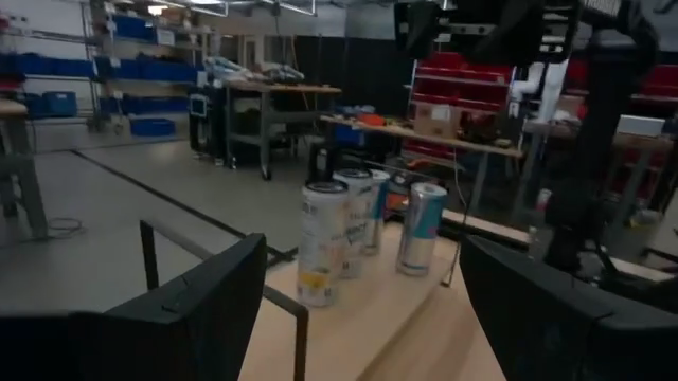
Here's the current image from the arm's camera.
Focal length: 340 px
Which side of the white can at (325, 195) is the midpoint between the silver can at (427, 194) and the white can at (325, 195), left or right? Answer in JSON. -> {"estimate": "right"}
Which way, left or right in the camera's view, would the white can at (325, 195) move if kicked on the side turned toward the silver can at (427, 194)? Answer in JSON. -> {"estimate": "left"}
